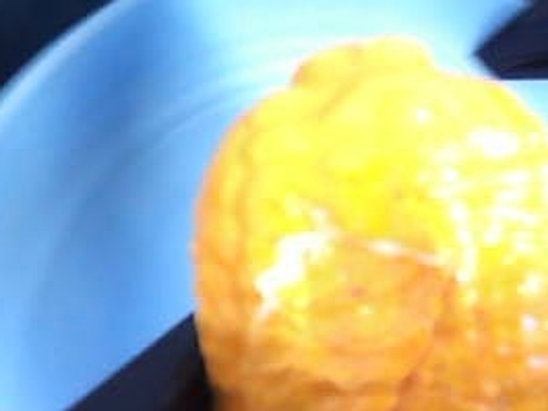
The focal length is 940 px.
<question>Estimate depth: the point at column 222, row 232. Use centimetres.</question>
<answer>9.9</answer>
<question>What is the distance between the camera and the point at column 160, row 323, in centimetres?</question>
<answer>26.4</answer>
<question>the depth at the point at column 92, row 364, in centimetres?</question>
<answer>25.5</answer>
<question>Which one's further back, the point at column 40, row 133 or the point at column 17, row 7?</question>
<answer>point at column 17, row 7</answer>
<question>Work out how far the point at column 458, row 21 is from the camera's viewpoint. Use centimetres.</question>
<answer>25.5</answer>
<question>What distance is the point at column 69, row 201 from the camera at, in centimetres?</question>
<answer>25.4</answer>
